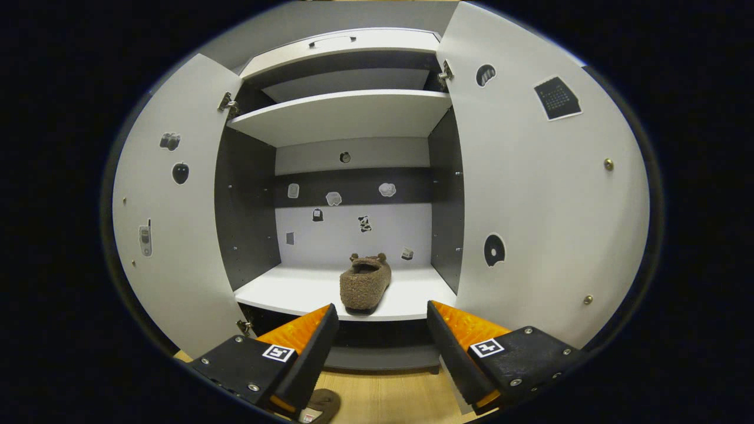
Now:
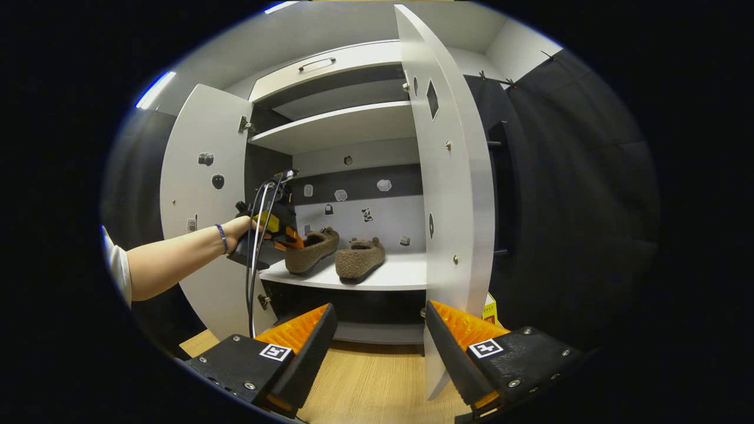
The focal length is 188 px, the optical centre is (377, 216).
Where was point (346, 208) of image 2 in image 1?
[339, 214]
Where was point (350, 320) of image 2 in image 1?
[353, 346]
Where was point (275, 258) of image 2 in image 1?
[253, 273]
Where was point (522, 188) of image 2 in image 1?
hidden
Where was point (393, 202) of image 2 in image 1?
[396, 210]
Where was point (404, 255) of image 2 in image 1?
[410, 272]
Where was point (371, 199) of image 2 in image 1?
[370, 205]
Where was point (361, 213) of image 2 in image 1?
[358, 221]
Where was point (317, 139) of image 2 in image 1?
[312, 128]
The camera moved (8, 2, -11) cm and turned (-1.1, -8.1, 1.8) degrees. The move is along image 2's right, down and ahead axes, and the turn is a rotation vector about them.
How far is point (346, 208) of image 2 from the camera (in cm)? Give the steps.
Match in image 1: (339, 214)
Lens distortion: small
With the camera's turn undone = (339, 214) rotated by (1.1, 8.1, -1.8) degrees = (366, 211)
Disparity in x = 366 - 346 = 20 px
Pixels from centre = 366 - 377 = -11 px
Depth = (focal length * move right - pixels from centre * move ahead) / disparity = (188 * 8 - (-11) * (-11)) / 20 = (1504 - 121) / 20 = 1383 / 20 = 69.2 cm
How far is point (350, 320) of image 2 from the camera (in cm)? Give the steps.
Match in image 1: (353, 346)
Lens distortion: too large to triangulate
Estimated depth ~ 51.0 cm
